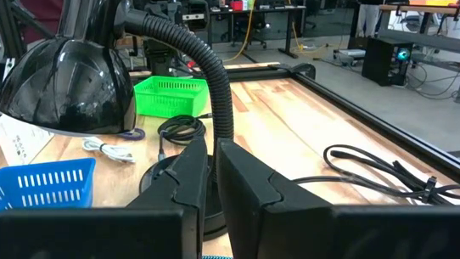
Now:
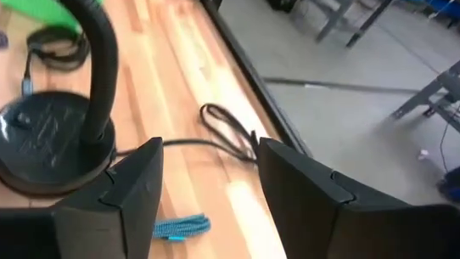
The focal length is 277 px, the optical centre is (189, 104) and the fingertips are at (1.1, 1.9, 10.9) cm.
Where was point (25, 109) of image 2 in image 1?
[161, 166]
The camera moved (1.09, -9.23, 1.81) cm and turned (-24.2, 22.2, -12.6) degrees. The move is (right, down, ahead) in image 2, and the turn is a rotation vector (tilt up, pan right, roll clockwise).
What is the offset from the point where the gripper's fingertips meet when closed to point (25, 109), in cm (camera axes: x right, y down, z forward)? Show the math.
Same point in image 1: (161, 166)
Lens distortion: small
With the camera's turn undone = (161, 166) rotated by (24.2, -22.2, 12.6) degrees = (40, 25)
Parallax in y = 25 - 109 = -84 px
Pixels from centre = 25 - 104 = -79 px
Depth = (focal length * move down - pixels from centre * move ahead) / parallax = (277 * (-9.23) - (-79) * 1.81) / (-84) = (-2556.71 - (-142.99)) / (-84) = -2413.72 / (-84) = 28.7 cm
Right of the camera = (x - centre x) * depth / focal length = (25 - 189) * 28.7 / 277 = -17.0 cm
Down from the camera = (y - centre y) * depth / focal length = (109 - 104) * 28.7 / 277 = 0.5 cm
From the fingertips = (right, down, depth) - fingertips = (-17.0, 0.5, 28.7) - (1.1, 1.9, 10.9) = (-18.1, -1.4, 17.8) cm
Between the fingers? no
